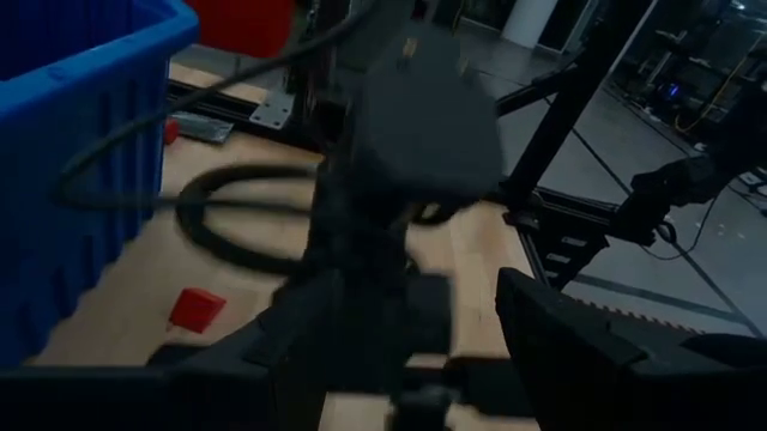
[request] Check whether the red block @ (198, 305) sits less than 62 cm away from the jaw tips.
A. No
B. Yes
[reply] B.
